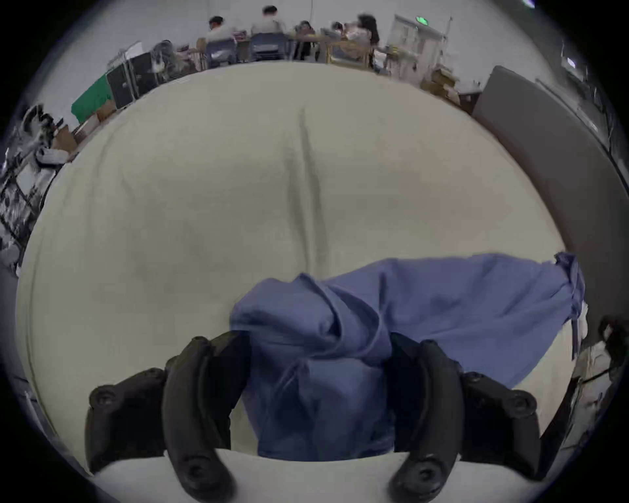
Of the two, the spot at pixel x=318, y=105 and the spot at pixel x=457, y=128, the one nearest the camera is the spot at pixel x=318, y=105.
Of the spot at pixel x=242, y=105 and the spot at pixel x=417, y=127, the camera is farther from the spot at pixel x=417, y=127.
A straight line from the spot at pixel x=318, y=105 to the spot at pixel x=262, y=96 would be 0.114 m long.
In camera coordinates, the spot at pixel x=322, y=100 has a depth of 0.274 m.
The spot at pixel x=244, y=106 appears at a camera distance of 0.251 m.
